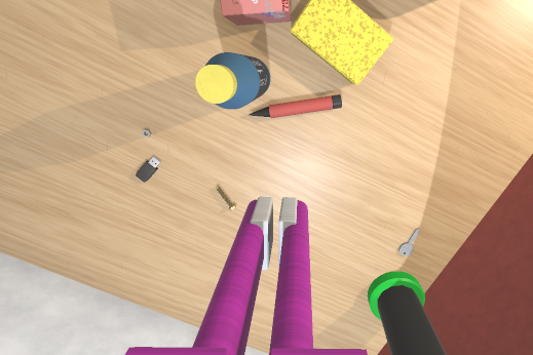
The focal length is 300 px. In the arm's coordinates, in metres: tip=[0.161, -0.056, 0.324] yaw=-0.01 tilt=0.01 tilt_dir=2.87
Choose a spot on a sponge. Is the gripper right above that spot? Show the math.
Sponge: pixel (340, 33)
Going straight down, the gripper lands at: (295, 120)
Gap right in the picture ≈ 0.051 m
Gap up in the picture ≈ 0.110 m
Picture right, in the arm's axes = (cos(yaw), sin(yaw)) = (cos(-0.01), sin(-0.01)) = (1.000, -0.010)
Picture up, in the arm's axes = (-sin(yaw), cos(yaw)) = (0.010, 1.000)
Move = gap right × picture right + gap up × picture up = 0.051 × (1.000, -0.010) + 0.110 × (0.010, 1.000) = (0.052, 0.109) m
Goal = tip + move = (0.161, -0.056) + (0.052, 0.109) = (0.213, 0.053) m
Distance to move = √(0.052² + 0.109²) = 0.121 m
Lined up (within 0.02 m)? 0.121 ≥ 0.02, so no
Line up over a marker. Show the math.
Marker: pixel (300, 107)
Going straight down, the gripper lands at: (295, 120)
Gap right in the picture ≈ 0.007 m
Gap up in the picture ≈ 0.021 m
Picture right, in the arm's axes = (cos(yaw), sin(yaw)) = (cos(-0.01), sin(-0.01)) = (1.000, -0.010)
Picture up, in the arm's axes = (-sin(yaw), cos(yaw)) = (0.010, 1.000)
Move = gap right × picture right + gap up × picture up = 0.007 × (1.000, -0.010) + 0.021 × (0.010, 1.000) = (0.007, 0.021) m
Goal = tip + move = (0.161, -0.056) + (0.007, 0.021) = (0.168, -0.035) m
Distance to move = √(0.007² + 0.021²) = 0.022 m
Lined up before the move (within 0.02 m)? 0.022 ≥ 0.02, so no
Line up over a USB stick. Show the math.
USB stick: pixel (148, 169)
Going straight down, the gripper lands at: (295, 120)
Gap right in the picture ≈ -0.206 m
Gap up in the picture ≈ -0.074 m
Picture right, in the arm's axes = (cos(yaw), sin(yaw)) = (cos(-0.01), sin(-0.01)) = (1.000, -0.010)
Picture up, in the arm's axes = (-sin(yaw), cos(yaw)) = (0.010, 1.000)
Move = gap right × picture right + gap up × picture up = -0.206 × (1.000, -0.010) + (-0.074) × (0.010, 1.000) = (-0.207, -0.072) m
Goal = tip + move = (0.161, -0.056) + (-0.207, -0.072) = (-0.046, -0.128) m
Distance to move = √((-0.207)² + (-0.072)²) = 0.219 m
Lined up before the move (within 0.02 m)? 0.219 ≥ 0.02, so no
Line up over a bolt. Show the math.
Bolt: pixel (226, 199)
Going straight down, the gripper lands at: (295, 120)
Gap right in the picture ≈ -0.099 m
Gap up in the picture ≈ -0.117 m
Picture right, in the arm's axes = (cos(yaw), sin(yaw)) = (cos(-0.01), sin(-0.01)) = (1.000, -0.010)
Picture up, in the arm's axes = (-sin(yaw), cos(yaw)) = (0.010, 1.000)
Move = gap right × picture right + gap up × picture up = -0.099 × (1.000, -0.010) + (-0.117) × (0.010, 1.000) = (-0.100, -0.116) m
Goal = tip + move = (0.161, -0.056) + (-0.100, -0.116) = (0.061, -0.172) m
Distance to move = √((-0.100)² + (-0.116)²) = 0.153 m
Lined up before the move (within 0.02 m)? 0.153 ≥ 0.02, so no
